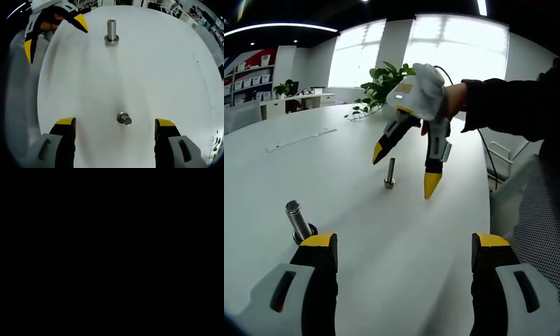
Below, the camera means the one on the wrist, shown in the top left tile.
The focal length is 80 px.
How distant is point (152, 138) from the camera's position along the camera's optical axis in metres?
0.117

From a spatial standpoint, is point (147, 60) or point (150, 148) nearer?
point (150, 148)

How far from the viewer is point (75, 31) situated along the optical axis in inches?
8.88

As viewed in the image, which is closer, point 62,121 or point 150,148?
point 62,121

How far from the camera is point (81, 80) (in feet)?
0.526

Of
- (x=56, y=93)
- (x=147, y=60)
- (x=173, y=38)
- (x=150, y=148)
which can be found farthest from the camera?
(x=173, y=38)

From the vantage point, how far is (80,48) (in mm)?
191

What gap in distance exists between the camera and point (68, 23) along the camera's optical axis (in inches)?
10.34

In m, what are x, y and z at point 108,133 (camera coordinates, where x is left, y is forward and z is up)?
(0.006, 0.125, -0.088)

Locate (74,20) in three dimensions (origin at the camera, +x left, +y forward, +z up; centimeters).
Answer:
(7.7, 11.2, 13.1)

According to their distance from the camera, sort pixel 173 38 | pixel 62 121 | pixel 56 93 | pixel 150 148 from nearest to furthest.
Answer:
pixel 62 121
pixel 150 148
pixel 56 93
pixel 173 38

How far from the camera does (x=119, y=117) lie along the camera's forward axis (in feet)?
0.437

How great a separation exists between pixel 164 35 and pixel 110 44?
0.216 meters

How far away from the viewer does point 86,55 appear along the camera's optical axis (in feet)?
0.597

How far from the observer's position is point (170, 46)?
196 millimetres

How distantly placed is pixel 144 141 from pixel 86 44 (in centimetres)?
26.7

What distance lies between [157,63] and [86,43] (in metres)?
0.194

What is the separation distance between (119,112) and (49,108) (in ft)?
0.527

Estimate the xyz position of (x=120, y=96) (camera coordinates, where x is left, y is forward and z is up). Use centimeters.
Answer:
(-1.6, 14.7, -2.4)

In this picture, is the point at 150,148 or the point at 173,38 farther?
the point at 173,38

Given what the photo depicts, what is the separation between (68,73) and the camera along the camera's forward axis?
0.167 m

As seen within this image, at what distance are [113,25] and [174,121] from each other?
248 millimetres

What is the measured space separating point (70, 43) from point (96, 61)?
119mm
